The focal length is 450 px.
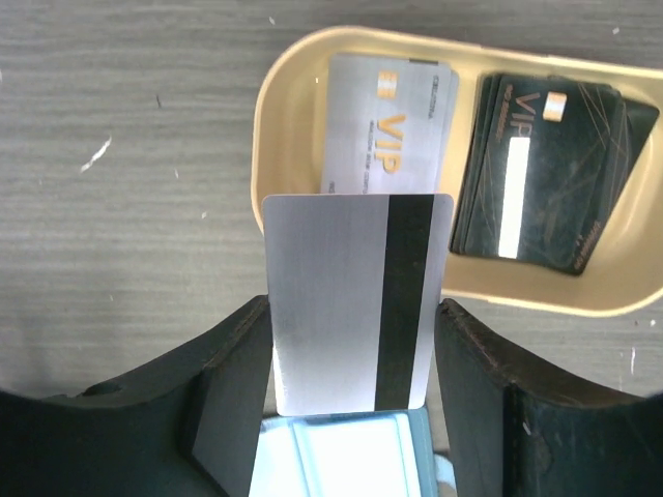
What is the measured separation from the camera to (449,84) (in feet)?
0.653

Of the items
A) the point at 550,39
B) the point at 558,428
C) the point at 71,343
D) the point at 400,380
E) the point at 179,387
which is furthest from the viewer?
the point at 71,343

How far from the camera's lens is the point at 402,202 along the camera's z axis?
132 mm

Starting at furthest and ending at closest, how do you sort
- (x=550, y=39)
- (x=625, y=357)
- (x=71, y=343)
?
(x=71, y=343) → (x=625, y=357) → (x=550, y=39)

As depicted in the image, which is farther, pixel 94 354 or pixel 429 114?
pixel 94 354

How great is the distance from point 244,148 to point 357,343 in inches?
4.92

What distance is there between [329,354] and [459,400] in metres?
0.052

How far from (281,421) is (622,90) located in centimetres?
25.6

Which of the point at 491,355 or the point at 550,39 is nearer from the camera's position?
the point at 491,355

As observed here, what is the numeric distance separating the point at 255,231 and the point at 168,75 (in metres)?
0.086

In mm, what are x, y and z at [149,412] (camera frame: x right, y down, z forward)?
(-24, 22, 62)

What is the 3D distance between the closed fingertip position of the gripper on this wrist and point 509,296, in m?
0.089

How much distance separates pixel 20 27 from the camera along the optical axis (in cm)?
22.0

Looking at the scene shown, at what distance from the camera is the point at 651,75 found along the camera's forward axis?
0.158 m

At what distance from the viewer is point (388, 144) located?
8.31 inches

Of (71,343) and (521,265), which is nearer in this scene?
(521,265)

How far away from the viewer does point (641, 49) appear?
193 millimetres

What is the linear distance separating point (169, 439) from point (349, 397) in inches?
3.81

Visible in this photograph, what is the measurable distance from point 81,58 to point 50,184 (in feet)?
0.223

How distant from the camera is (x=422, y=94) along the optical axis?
201 mm

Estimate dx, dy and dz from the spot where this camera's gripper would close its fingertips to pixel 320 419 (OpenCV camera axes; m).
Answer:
(-0.013, 0.086, 0.128)

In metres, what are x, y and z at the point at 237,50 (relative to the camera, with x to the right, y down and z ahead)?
(-0.043, -0.092, 0.212)

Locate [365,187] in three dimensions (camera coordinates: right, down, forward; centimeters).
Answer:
(1.7, -3.0, 21.9)

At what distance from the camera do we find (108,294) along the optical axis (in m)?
0.262

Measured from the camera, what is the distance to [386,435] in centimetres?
27.5

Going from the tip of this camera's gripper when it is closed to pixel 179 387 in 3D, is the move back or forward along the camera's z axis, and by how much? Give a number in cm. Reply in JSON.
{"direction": "back", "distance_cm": 7.3}

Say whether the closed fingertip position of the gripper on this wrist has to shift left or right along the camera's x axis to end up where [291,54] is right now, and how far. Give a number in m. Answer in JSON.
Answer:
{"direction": "left", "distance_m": 0.022}
